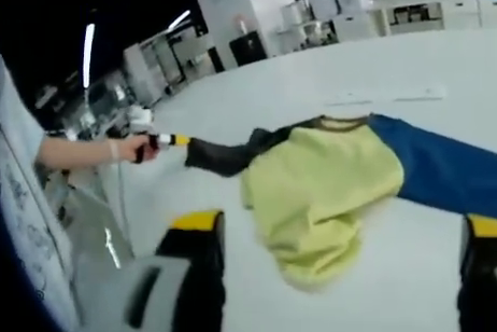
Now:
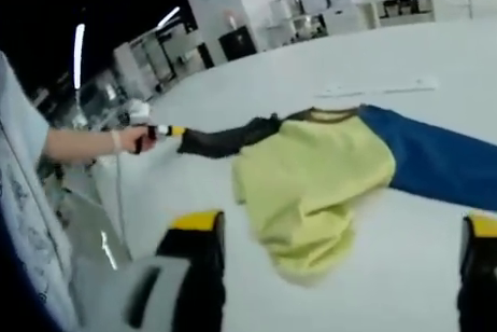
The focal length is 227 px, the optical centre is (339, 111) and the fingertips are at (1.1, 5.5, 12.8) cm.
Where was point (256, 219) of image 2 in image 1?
[263, 225]
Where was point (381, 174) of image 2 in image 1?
[389, 183]
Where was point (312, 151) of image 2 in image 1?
[321, 159]
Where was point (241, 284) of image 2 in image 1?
[244, 286]
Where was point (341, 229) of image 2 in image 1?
[348, 237]
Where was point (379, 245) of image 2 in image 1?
[385, 254]
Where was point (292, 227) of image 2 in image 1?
[299, 234]
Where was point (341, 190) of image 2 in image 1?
[349, 199]
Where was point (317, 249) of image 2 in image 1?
[324, 257]
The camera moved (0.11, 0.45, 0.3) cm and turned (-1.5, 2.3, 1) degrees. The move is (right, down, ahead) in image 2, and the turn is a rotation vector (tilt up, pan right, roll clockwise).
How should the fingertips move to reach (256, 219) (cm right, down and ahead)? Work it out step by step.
Match in image 1: (263, 225)
Lens distortion: too large to triangulate
Depth ≈ 28.3 cm
Right of the camera ≈ -11.9 cm
Down from the camera ≈ 15.5 cm
Offset = (right, down, depth) − fingertips = (-11.9, 15.5, 28.3) − (1.1, 5.5, 12.8) = (-13.0, 10.0, 15.5) cm
Would closing now pinch that exact spot? no
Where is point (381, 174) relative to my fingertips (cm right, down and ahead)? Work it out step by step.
Match in image 1: (389, 183)
Lens distortion: small
With the camera's turn undone = (389, 183) rotated by (1.5, -2.3, -1) degrees = (380, 175)
Parallax in x = 380 − 381 = -1 px, too small to triangulate
Depth ≈ 30.5 cm
Right of the camera ≈ 5.8 cm
Down from the camera ≈ 8.8 cm
Offset = (right, down, depth) − fingertips = (5.8, 8.8, 30.5) − (1.1, 5.5, 12.8) = (4.7, 3.3, 17.7) cm
Would closing now pinch that exact spot? no
